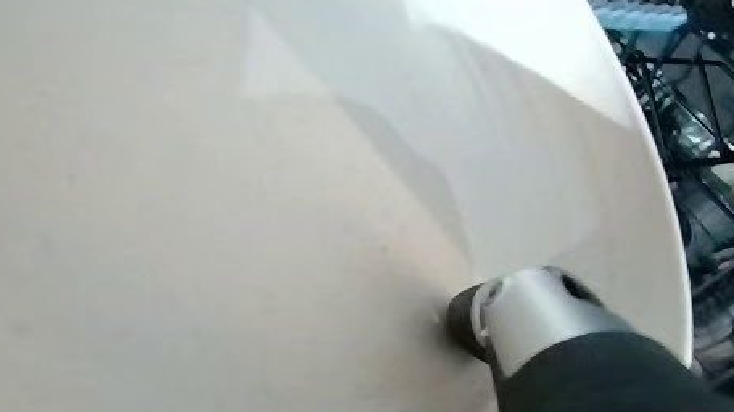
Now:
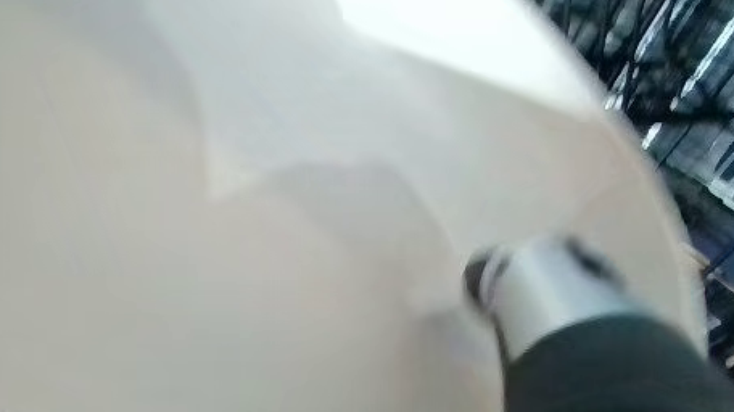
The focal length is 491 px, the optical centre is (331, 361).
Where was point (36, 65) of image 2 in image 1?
out of view
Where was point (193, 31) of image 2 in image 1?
out of view
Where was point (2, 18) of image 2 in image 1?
out of view
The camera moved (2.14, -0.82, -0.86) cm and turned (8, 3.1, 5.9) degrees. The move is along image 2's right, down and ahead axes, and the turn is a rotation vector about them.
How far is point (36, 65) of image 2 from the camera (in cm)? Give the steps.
In image 1: out of view, so can't triangulate
Estimated depth ≈ 9.7 cm
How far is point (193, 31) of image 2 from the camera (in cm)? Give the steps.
In image 1: out of view, so can't triangulate
Estimated depth ≈ 10.6 cm
